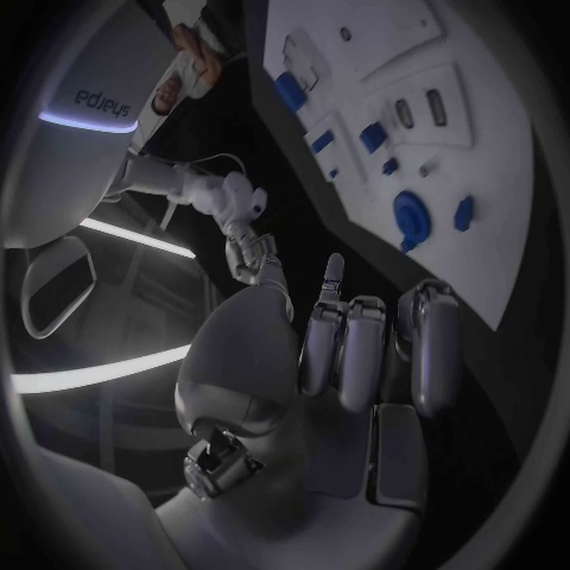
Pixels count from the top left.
The front-to-back separation from pixel x=157, y=404 back to pixel x=165, y=333 is 0.6 m.
The distance from the camera to pixel x=171, y=369 exceeds that to pixel x=325, y=150 by 1.7 m.
In the comparison between pixel x=423, y=197 and pixel x=162, y=387, the closer to the camera is pixel x=423, y=197.
